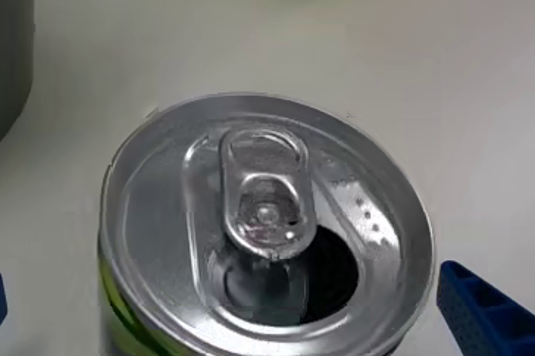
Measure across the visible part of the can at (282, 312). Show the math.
Real size ≈ 4.7 cm
Endpoints: (102, 315), (420, 311)
Apparent size = √((420 − 102)² + (315 − 311)²) = 318 px
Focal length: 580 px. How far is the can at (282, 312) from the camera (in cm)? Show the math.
Distance = focal length × real size ÷ apparent size = 580 × 4.7 ÷ 318 = 8.6 cm
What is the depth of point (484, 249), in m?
0.219
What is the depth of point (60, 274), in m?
0.188
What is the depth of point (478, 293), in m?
0.132
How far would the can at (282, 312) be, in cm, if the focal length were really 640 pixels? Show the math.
Distance = focal length × real size ÷ apparent size = 640 × 4.7 ÷ 318 = 9.5 cm
